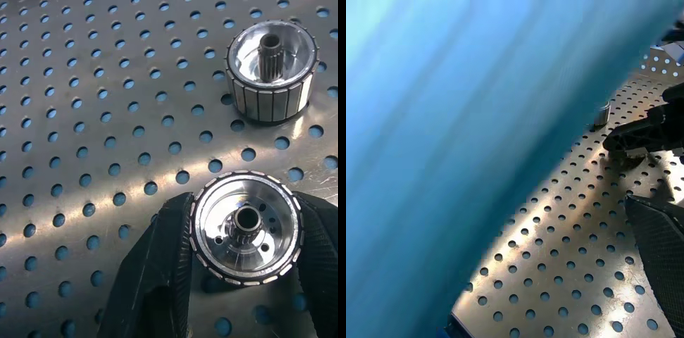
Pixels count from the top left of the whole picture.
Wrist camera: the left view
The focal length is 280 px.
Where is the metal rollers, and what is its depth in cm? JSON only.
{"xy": [244, 229], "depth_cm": 8.3}
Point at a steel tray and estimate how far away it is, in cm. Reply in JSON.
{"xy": [70, 127], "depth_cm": 15.0}
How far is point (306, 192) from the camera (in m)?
0.114
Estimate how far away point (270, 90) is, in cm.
10.8
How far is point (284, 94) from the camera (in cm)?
10.8
